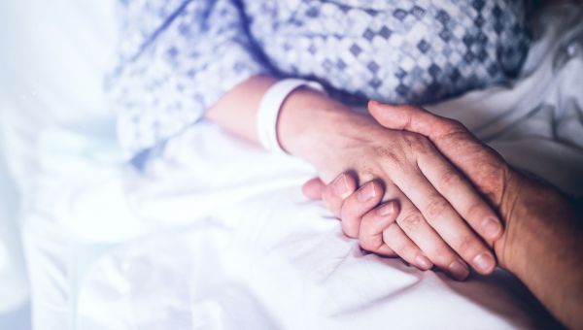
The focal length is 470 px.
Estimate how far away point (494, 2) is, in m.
0.374
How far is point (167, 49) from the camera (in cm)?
41.7
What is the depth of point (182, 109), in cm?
41.6
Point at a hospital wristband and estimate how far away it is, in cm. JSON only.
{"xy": [274, 109], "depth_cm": 38.7}
